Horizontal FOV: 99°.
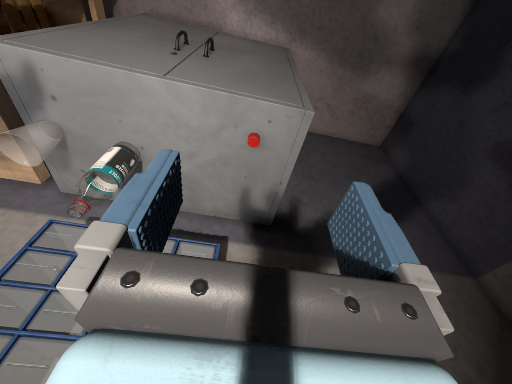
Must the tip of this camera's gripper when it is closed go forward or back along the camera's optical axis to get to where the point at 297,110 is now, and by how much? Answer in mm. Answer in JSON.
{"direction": "forward", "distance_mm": 413}

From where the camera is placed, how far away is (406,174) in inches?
51.37

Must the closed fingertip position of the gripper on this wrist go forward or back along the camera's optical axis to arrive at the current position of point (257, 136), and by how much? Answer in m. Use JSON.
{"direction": "forward", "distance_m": 0.448}

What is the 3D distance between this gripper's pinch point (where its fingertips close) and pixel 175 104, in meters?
0.509

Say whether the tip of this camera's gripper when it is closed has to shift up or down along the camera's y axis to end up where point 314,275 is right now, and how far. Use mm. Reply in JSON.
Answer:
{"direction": "down", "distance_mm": 26}

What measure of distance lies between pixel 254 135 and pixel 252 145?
27mm

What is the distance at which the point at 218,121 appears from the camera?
1.874ft

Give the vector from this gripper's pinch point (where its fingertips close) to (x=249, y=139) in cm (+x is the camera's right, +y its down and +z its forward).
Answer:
(-2.1, -13.7, 44.7)

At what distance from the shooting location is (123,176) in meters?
0.565

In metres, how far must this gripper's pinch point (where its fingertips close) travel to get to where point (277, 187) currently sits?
0.587

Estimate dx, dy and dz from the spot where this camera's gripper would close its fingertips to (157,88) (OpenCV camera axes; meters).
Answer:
(-0.237, -0.245, 0.390)

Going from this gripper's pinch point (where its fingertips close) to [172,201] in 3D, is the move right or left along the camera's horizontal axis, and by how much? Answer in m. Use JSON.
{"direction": "left", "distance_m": 0.048}

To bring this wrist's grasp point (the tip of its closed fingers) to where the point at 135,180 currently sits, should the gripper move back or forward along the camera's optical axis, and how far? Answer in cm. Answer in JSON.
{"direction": "back", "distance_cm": 3.9}

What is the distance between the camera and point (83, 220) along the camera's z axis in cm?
70.6

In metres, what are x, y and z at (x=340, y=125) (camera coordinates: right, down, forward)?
(0.577, -0.454, 1.506)

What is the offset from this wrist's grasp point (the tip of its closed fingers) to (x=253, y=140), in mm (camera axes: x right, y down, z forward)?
(-11, -135, 449)

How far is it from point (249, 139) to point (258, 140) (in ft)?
0.078

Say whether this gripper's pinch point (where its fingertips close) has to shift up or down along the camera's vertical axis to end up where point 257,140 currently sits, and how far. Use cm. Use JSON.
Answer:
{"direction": "up", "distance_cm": 13.5}

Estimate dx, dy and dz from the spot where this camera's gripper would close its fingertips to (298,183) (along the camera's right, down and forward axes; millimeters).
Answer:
(204, -41, 947)

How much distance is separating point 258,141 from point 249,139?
24 mm
